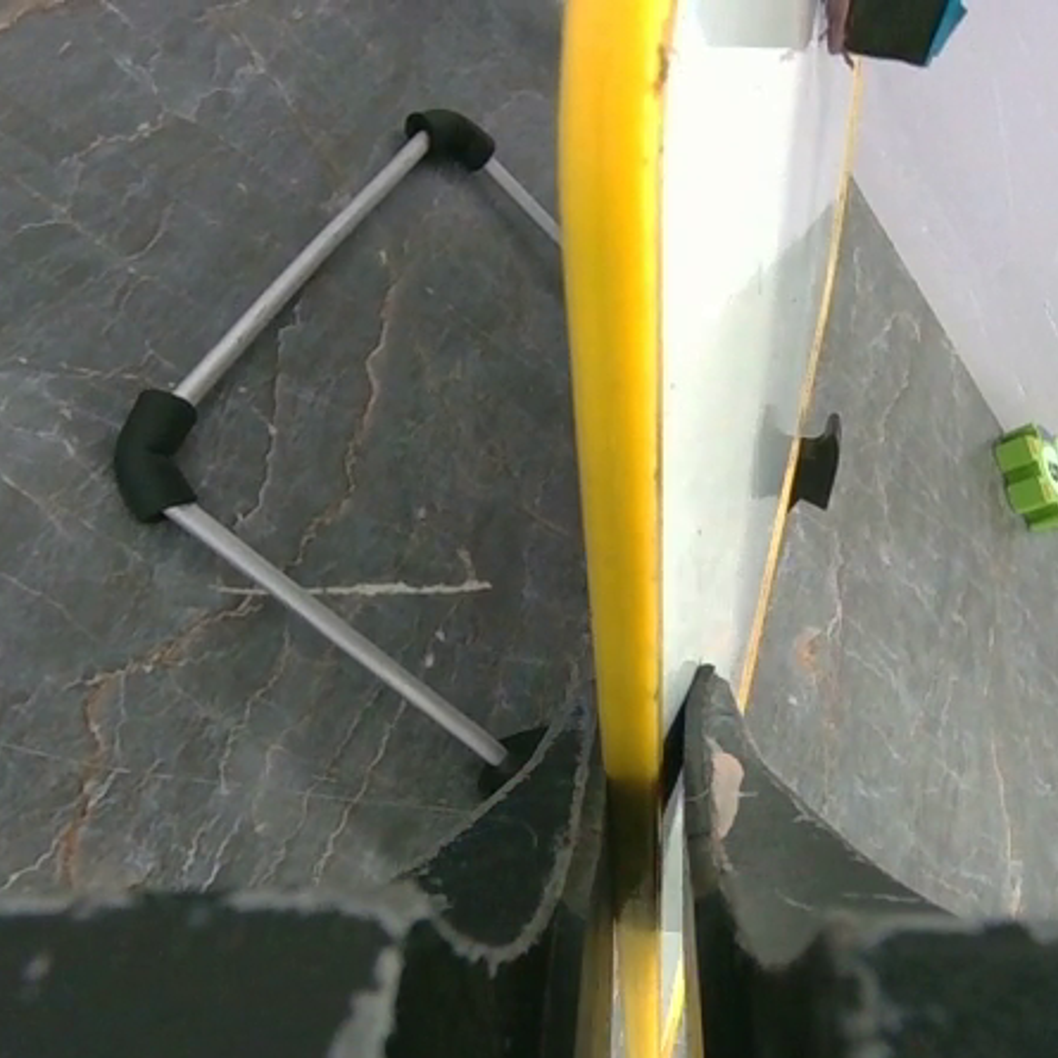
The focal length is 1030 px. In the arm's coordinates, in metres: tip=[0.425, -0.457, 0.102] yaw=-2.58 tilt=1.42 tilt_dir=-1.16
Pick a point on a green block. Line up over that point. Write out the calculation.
Green block: pixel (1042, 471)
Going straight down, the gripper lands at: (342, 812)
Offset right in the picture ≈ 0.349 m
Offset up in the picture ≈ 0.230 m
Picture right, in the arm's axes = (cos(yaw), sin(yaw)) = (cos(-2.58), sin(-2.58)) = (-0.846, -0.533)
Picture up, in the arm's axes = (-sin(yaw), cos(yaw)) = (0.533, -0.846)
Move = offset right × picture right + offset up × picture up = 0.349 × (-0.846, -0.533) + 0.230 × (0.533, -0.846) = (-0.173, -0.381) m
New position = tip + move = (0.425, -0.457) + (-0.173, -0.381) = (0.252, -0.838) m
Length of the move = √((-0.173)² + (-0.381)²) = 0.418 m
Lined up already (within 0.02 m)? 0.418 ≥ 0.02, so no
